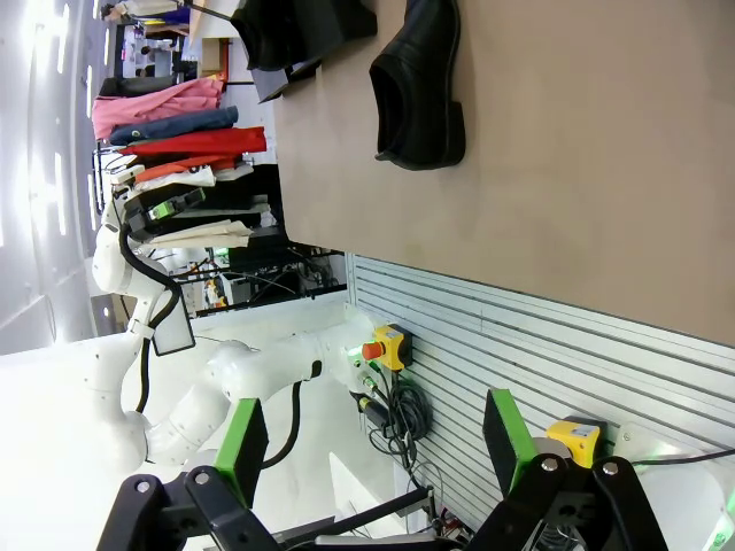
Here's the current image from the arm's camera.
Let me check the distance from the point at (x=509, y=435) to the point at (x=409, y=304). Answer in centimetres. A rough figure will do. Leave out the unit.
79

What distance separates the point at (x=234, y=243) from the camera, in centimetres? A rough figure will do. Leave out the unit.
199

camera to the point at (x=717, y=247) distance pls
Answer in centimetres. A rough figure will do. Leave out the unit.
23

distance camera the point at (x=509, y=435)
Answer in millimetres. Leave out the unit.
106

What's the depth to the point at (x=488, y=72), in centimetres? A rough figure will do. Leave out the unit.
40

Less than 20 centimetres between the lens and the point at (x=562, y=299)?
No.

